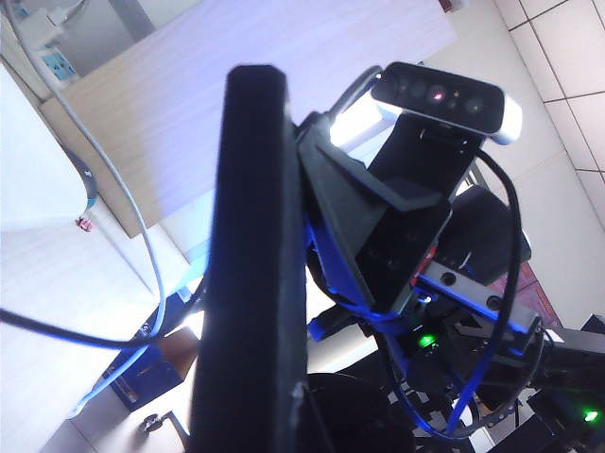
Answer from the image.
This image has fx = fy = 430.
Q: Tell me the distance from the camera to the surface at column 435, row 322. Use centimeters. Roughly is fine. Use a full sentence.
A: Looking through the camera, the surface at column 435, row 322 is about 31 cm away.
Q: The surface at column 471, row 25 is how far from the camera, in centimeters? Roughly is fine. Use a full sentence.
A: The distance from the camera to the surface at column 471, row 25 is 333 cm.
Q: Compute the depth of the surface at column 509, row 64 in camera coordinates. Use centimeters. Roughly is fine. Use a full sentence.
A: From the lens, the surface at column 509, row 64 is about 343 cm away.
Q: How far is the surface at column 120, row 233 from me, looking through this camera, in centimeters? Roughly is fine. Use a full sentence.
A: The range from the camera to the surface at column 120, row 233 is 56 cm.
Q: What's the distance from my viewpoint to the surface at column 481, row 34, in centimeters? Roughly is fine. Use a full sentence.
A: Measured from the camera, the surface at column 481, row 34 is 335 cm away.
